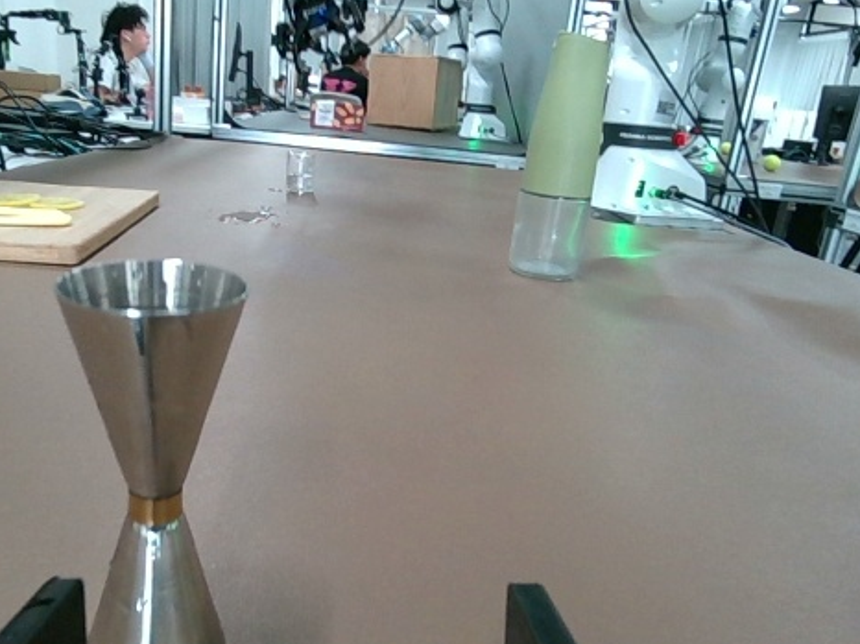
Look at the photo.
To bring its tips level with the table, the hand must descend 5.2 centimeters.
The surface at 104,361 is 10.0 centimeters above the table.
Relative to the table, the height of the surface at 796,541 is 0.0 centimeters.
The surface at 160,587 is 3.2 centimeters above the table.
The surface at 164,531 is 4.7 centimeters above the table.
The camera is 16.3 centimeters above the table.
